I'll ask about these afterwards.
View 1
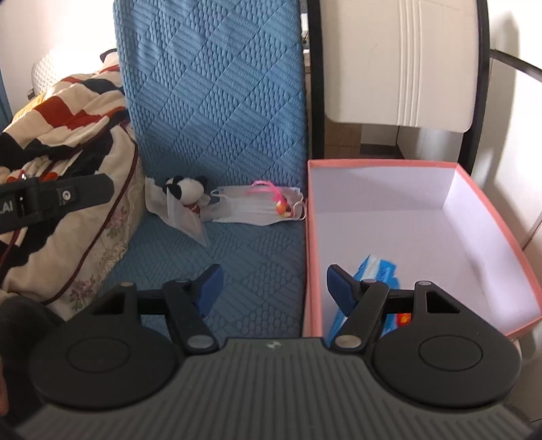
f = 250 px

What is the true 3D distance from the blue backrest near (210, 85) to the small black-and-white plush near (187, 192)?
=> roughly 0.198 m
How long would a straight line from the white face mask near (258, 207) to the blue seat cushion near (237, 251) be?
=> roughly 0.110 m
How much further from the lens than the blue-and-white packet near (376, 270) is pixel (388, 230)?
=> roughly 0.176 m
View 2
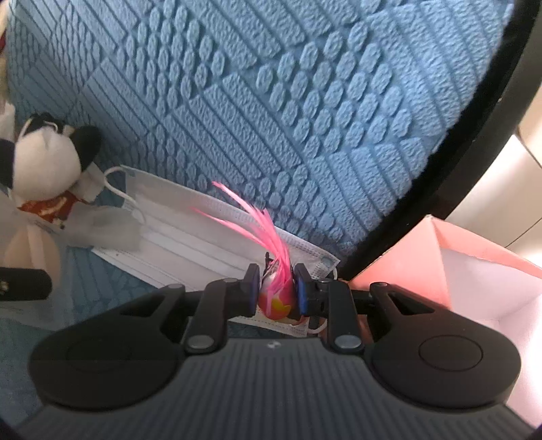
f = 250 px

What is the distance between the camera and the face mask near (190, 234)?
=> roughly 0.178 m
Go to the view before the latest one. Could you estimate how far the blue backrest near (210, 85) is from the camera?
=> roughly 0.378 m
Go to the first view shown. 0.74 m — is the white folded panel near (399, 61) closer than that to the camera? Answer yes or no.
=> yes
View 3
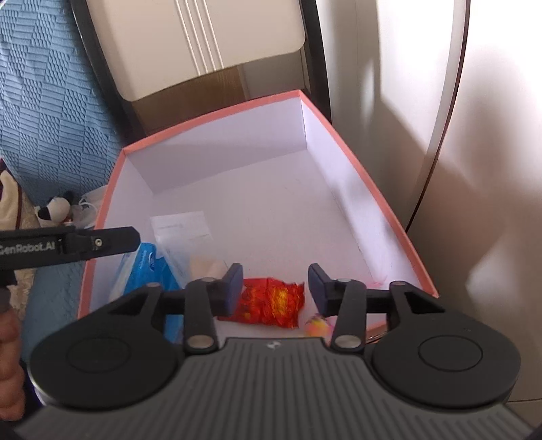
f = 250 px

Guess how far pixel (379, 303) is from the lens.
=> roughly 0.084 m
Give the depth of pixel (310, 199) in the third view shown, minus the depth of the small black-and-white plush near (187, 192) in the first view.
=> -0.088 m
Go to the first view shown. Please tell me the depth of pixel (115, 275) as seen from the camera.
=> roughly 0.384 m
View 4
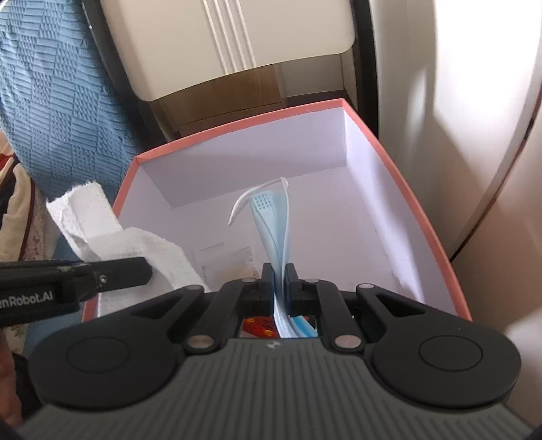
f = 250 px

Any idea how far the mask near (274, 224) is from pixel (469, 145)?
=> roughly 0.268 m
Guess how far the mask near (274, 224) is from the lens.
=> roughly 0.138 m
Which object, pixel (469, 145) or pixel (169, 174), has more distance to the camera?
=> pixel (169, 174)
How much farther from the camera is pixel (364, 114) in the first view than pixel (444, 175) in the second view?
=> 0.269 m
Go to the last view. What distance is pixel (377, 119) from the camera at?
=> roughly 0.308 m
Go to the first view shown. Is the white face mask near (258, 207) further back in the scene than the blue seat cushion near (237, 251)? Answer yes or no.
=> yes
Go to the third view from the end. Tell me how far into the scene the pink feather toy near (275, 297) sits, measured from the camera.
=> roughly 0.118 m
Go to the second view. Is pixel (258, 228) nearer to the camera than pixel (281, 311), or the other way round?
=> pixel (281, 311)
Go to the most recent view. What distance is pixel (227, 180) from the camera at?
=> roughly 0.361 m
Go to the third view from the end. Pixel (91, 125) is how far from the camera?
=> roughly 0.141 m
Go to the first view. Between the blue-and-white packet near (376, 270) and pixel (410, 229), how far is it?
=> roughly 0.224 m
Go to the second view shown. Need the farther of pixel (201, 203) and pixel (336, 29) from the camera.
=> pixel (201, 203)
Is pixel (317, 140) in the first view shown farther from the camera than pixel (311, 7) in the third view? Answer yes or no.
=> yes
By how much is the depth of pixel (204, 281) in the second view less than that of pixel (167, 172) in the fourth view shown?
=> 0.163 m
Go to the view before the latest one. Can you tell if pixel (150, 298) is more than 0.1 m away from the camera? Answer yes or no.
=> no
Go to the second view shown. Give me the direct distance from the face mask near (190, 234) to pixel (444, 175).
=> roughly 0.170 m
